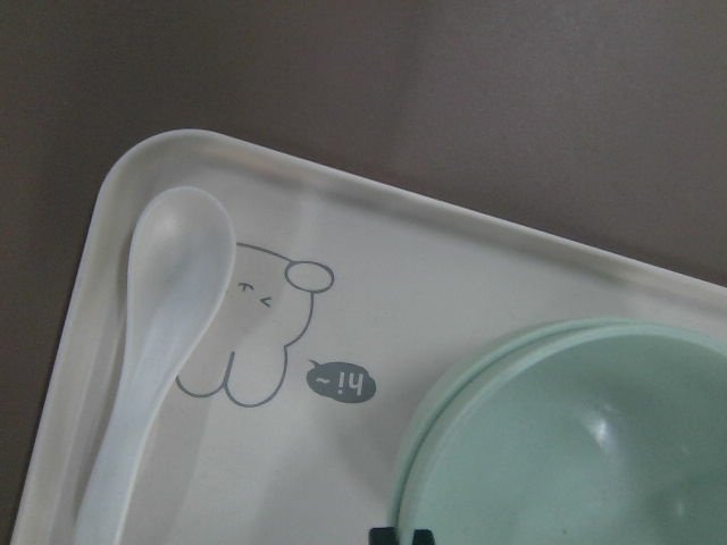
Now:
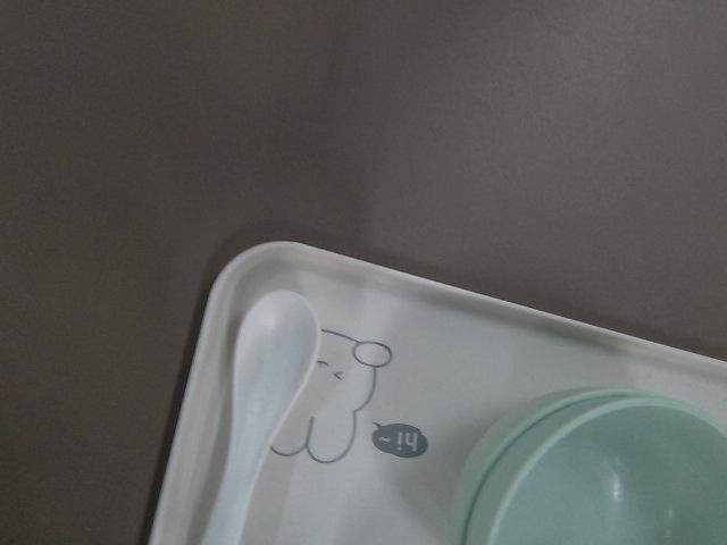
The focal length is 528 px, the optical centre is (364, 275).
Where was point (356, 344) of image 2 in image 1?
[289, 264]
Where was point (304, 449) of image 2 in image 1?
[223, 389]
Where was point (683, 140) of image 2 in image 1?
[706, 21]
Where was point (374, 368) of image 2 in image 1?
[311, 294]
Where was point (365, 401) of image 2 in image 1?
[299, 334]
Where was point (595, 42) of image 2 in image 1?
out of view
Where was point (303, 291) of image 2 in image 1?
[221, 194]
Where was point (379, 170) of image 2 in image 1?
[320, 44]
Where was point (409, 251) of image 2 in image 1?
[356, 149]
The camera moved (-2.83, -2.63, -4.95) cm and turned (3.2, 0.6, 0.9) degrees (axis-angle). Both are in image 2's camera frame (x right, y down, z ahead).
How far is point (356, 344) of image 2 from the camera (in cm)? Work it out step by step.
Same point in image 1: (289, 264)
Lens distortion: small
With the camera's turn undone = (289, 264) rotated by (-3.2, -0.6, -0.9) degrees = (283, 295)
Parallax in x = 283 - 356 = -73 px
Pixels from centre = 283 - 364 = -81 px
Depth = (focal length * move right - pixels from centre * move ahead) / parallax = (528 * (-2.83) - (-81) * (-4.95)) / (-73) = (-1494.24 - 400.95) / (-73) = -1895.19 / (-73) = 26.0 cm
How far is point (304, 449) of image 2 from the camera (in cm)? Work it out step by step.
Same point in image 1: (223, 389)
Lens distortion: small
With the camera's turn undone = (223, 389) rotated by (-3.2, -0.6, -0.9) degrees = (217, 423)
Parallax in x = 217 - 304 = -87 px
Pixels from centre = 217 - 364 = -147 px
Depth = (focal length * move right - pixels from centre * move ahead) / parallax = (528 * (-2.83) - (-147) * (-4.95)) / (-87) = (-1494.24 - 727.65) / (-87) = -2221.89 / (-87) = 25.5 cm
